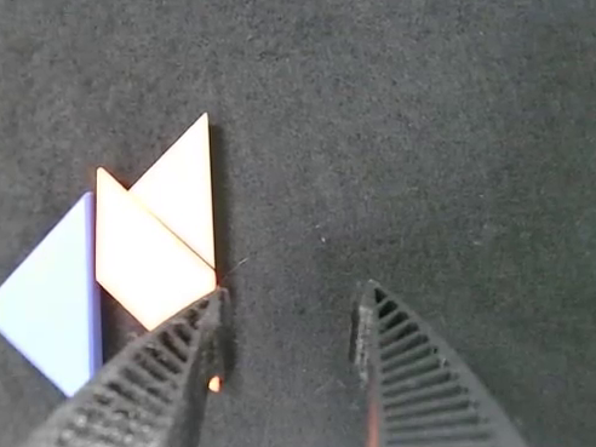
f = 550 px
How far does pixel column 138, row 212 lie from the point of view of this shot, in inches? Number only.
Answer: 6.5
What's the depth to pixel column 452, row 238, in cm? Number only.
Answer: 17.3
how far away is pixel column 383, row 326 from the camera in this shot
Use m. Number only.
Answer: 0.117
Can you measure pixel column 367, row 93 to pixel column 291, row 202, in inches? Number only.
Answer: 1.7
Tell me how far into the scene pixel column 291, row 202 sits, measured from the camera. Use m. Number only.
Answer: 0.174
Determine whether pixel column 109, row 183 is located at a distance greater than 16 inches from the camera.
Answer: no
